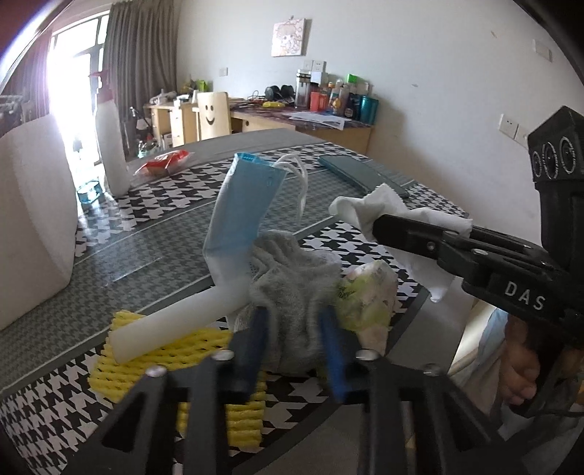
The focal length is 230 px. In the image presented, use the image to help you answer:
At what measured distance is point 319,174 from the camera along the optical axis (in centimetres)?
33.9

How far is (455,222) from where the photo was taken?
0.344 ft

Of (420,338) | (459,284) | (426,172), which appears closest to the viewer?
(420,338)

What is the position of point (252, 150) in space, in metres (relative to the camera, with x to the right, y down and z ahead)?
(-0.080, -0.203, 0.400)

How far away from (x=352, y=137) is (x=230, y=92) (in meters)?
1.487

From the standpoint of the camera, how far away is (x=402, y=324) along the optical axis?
153 millimetres

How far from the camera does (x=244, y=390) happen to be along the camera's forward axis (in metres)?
0.063

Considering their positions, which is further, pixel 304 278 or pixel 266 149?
pixel 266 149

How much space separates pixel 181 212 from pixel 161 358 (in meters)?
0.172

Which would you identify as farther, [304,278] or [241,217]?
[241,217]

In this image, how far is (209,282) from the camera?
0.165 metres

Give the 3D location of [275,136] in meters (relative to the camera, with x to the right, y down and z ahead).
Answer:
(-0.045, -0.290, 0.498)

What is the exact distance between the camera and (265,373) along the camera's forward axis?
0.389 ft

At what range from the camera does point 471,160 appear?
70.3 centimetres

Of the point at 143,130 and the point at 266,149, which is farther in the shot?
the point at 143,130

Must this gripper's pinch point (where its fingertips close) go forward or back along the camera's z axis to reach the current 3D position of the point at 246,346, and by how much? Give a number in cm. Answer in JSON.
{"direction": "back", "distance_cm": 4.7}

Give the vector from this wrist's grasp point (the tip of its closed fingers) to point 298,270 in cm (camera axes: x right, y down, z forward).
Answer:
(0.3, -2.5, 1.3)

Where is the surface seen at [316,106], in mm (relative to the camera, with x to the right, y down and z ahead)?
(116, -768, 980)

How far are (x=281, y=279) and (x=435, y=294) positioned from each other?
11.9 centimetres

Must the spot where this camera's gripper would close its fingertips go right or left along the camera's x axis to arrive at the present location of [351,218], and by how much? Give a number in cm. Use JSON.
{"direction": "right", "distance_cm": 3.4}

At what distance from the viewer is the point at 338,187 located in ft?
1.017

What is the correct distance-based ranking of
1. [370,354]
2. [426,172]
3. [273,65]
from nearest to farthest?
[370,354], [426,172], [273,65]

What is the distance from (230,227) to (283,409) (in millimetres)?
128

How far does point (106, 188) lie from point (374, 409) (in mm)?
432

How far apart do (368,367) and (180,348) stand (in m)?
0.105

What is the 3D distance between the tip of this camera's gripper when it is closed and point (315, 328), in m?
0.019

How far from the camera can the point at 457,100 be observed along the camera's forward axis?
606 mm
